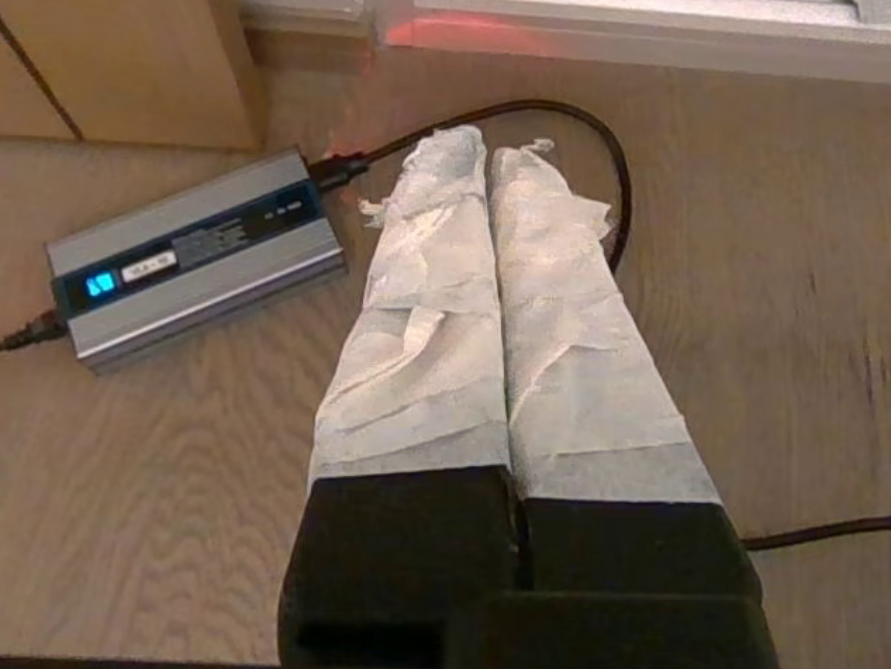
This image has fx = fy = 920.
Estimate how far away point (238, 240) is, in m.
0.732
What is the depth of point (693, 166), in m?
0.800
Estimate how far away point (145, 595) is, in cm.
67.0
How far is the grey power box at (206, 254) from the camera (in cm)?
70.8
